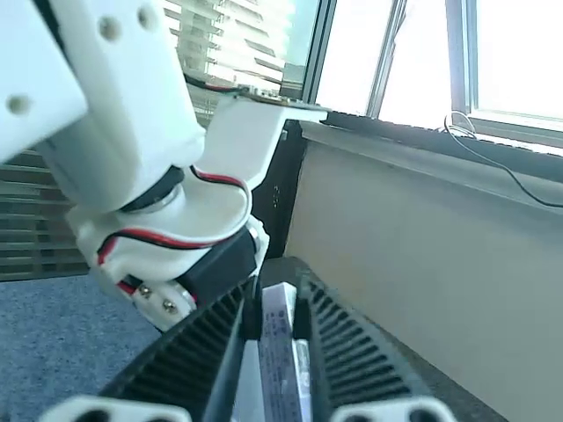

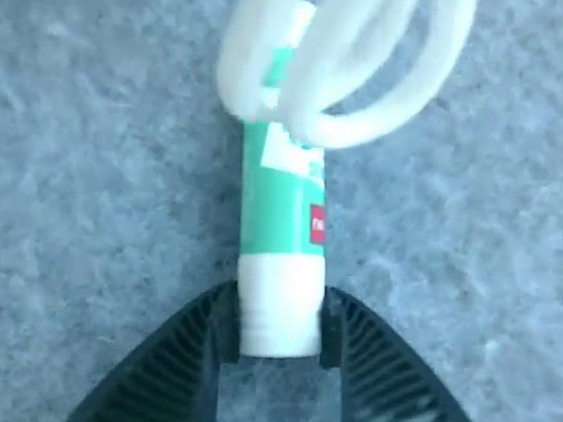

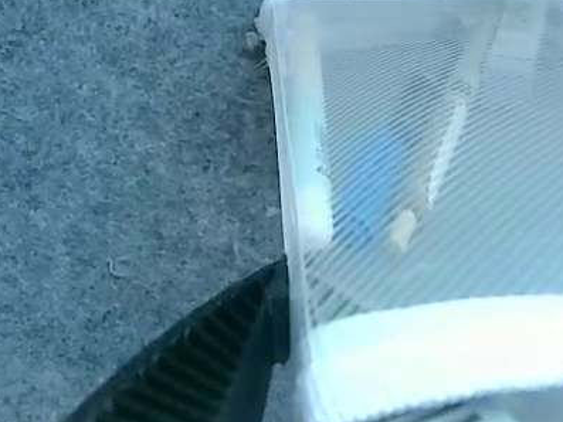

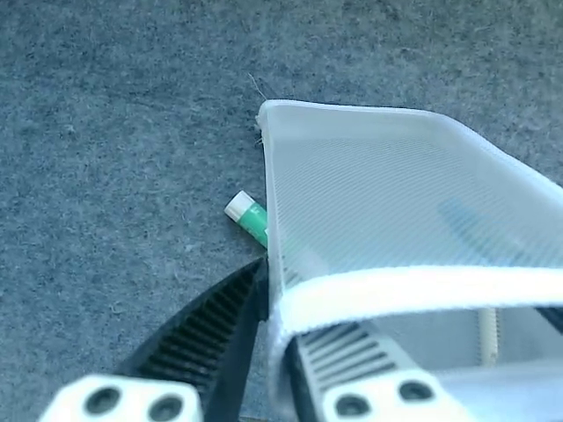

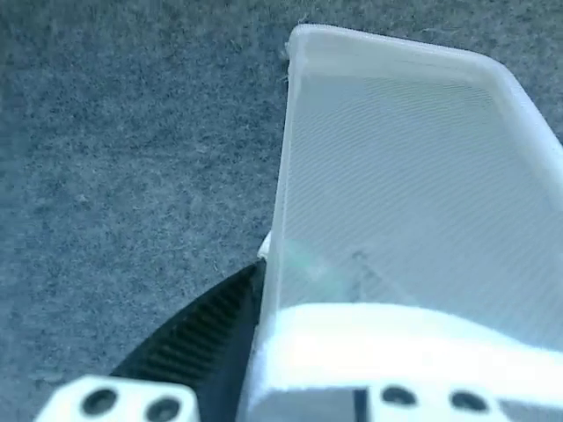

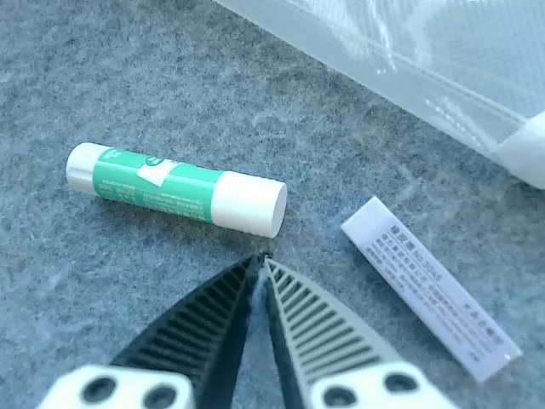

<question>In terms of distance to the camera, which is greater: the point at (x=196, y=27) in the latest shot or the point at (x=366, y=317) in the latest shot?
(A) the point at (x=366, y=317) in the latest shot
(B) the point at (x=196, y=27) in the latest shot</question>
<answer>(B) the point at (x=196, y=27) in the latest shot</answer>
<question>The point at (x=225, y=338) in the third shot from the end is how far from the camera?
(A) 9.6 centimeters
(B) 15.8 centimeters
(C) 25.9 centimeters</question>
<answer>(A) 9.6 centimeters</answer>
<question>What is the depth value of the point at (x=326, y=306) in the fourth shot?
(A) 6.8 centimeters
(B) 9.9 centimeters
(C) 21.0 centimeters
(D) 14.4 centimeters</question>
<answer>(B) 9.9 centimeters</answer>
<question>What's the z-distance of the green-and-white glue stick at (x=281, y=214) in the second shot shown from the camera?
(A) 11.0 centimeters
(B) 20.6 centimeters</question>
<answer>(A) 11.0 centimeters</answer>
